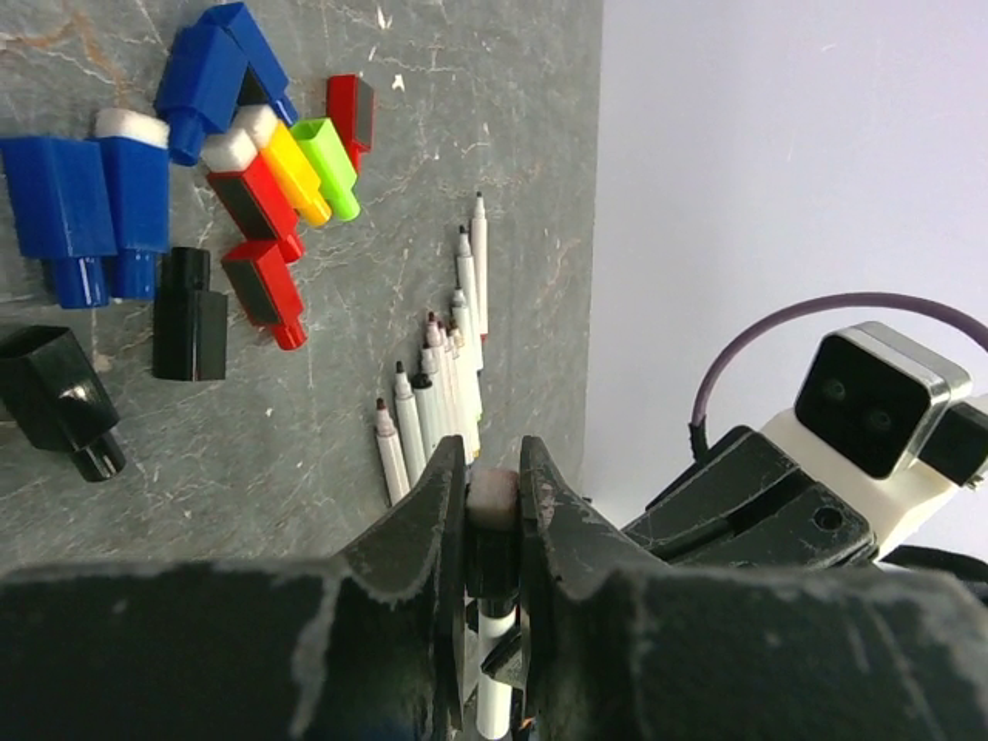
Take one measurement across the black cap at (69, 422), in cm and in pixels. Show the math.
Physical size ≈ 3.4 cm
Opposite edges: (19, 331), (101, 480)
Size in the image = √((101 - 19)² + (480 - 331)²) = 170 px
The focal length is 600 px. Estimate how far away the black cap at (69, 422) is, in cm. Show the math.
Distance = focal length × physical size / size in the image = 600 × 3.4 / 170 = 12.0 cm
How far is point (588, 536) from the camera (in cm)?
8.6
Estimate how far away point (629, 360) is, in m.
0.772
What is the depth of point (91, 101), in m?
0.130
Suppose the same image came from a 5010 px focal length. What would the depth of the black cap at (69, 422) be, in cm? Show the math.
Distance = focal length × physical size / size in the image = 5010 × 3.4 / 170 = 100.2 cm
